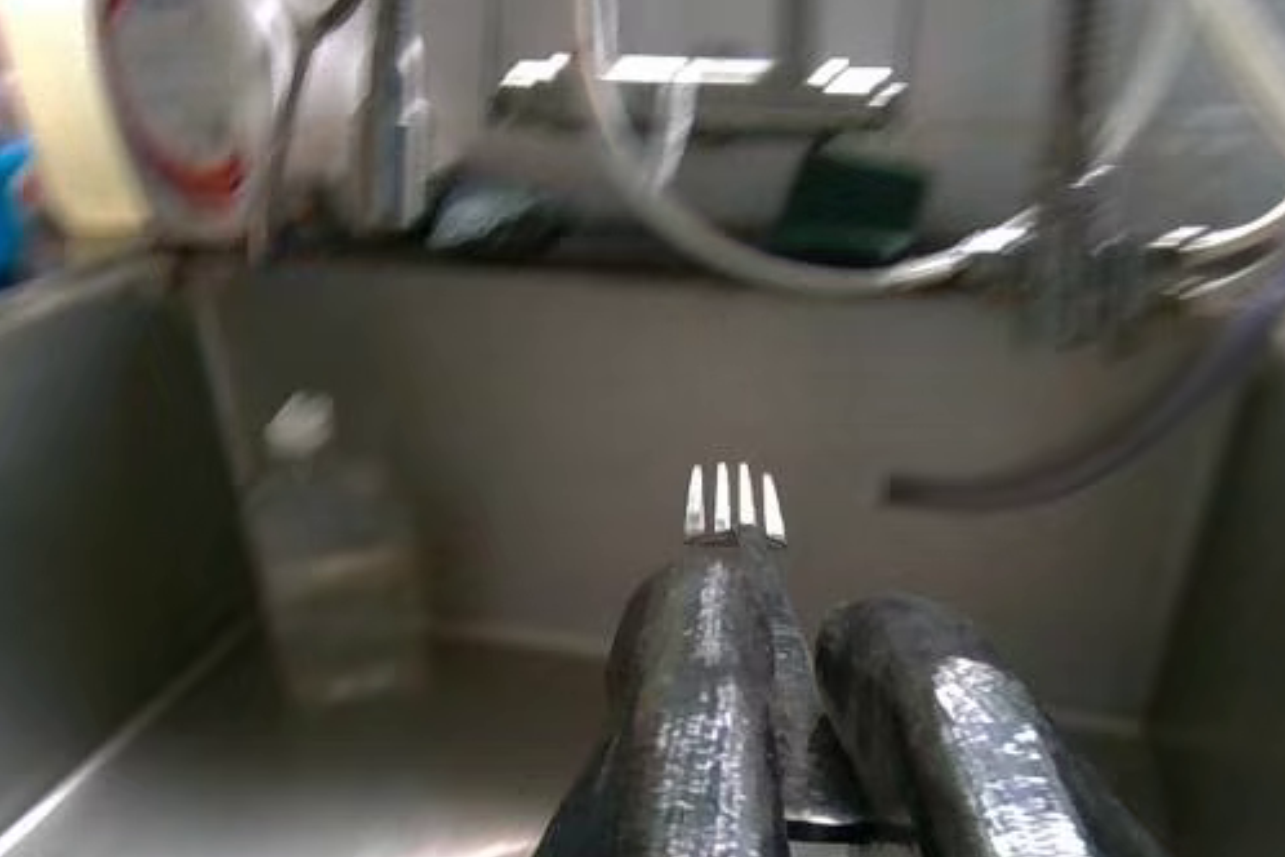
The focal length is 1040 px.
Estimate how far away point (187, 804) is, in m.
0.515
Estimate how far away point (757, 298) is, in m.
0.463
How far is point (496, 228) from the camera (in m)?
0.487
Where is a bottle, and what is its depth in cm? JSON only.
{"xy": [328, 525], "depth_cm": 52.1}
